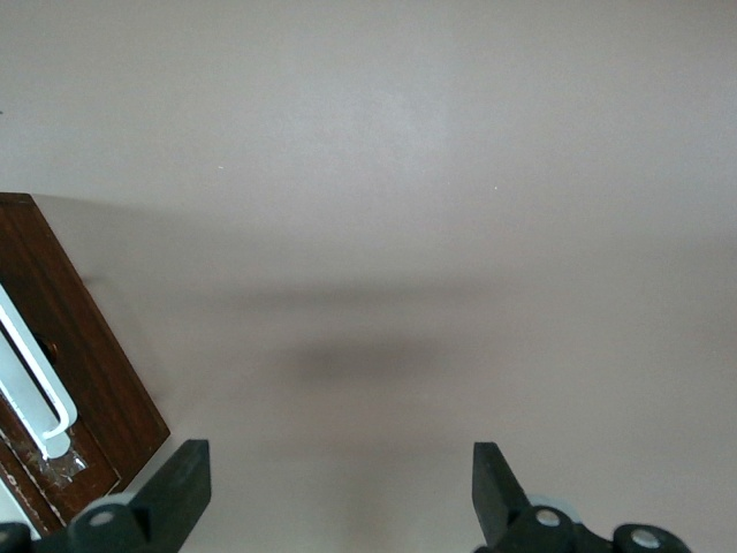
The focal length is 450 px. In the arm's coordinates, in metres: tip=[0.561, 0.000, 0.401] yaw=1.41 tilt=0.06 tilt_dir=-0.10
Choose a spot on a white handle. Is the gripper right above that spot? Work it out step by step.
White handle: at (47, 425)
Spot straight below the gripper: (359, 252)
Error right in the picture ≈ -0.312 m
Error up in the picture ≈ -0.149 m
Picture right, in the arm's axes = (cos(yaw), sin(yaw)) = (cos(1.41), sin(1.41)) = (0.160, 0.987)
Picture up, in the arm's axes = (-sin(yaw), cos(yaw)) = (-0.987, 0.160)
Move = error right × picture right + error up × picture up = -0.312 × (0.160, 0.987) + (-0.149) × (-0.987, 0.160) = (0.097, -0.332) m
Goal = tip + move = (0.561, 0.000) + (0.097, -0.332) = (0.658, -0.332) m
Distance to move = √(0.097² + (-0.332)²) = 0.346 m
Lined up (within 0.02 m)? 0.346 ≥ 0.02, so no
